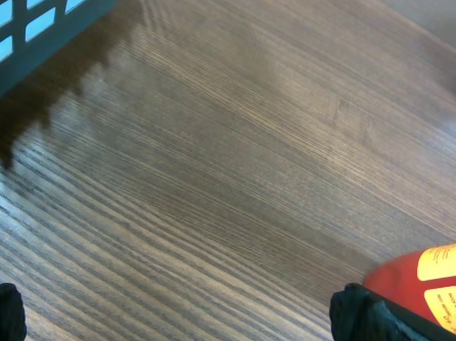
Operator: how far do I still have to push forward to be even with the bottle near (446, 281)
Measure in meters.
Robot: approximately 0.070 m
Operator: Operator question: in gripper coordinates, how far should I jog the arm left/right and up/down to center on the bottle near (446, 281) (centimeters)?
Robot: 14.7 cm right and 5.7 cm down
